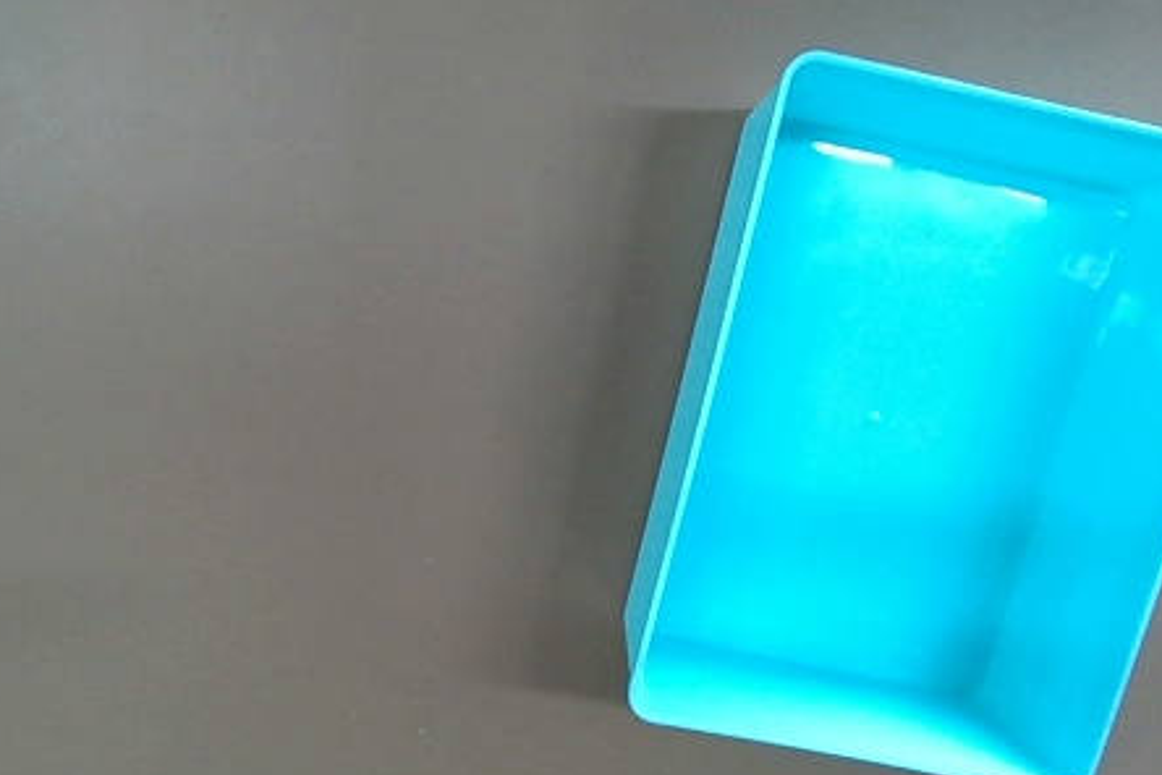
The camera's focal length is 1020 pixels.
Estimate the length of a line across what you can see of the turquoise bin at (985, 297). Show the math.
Actual size ≈ 32.4 cm
Edges: (873, 761), (1035, 100)
Apparent size = √((1035 − 873)² + (761 − 100)²) = 681 px
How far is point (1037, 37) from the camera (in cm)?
53.3
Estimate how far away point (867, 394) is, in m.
0.570
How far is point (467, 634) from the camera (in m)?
0.595
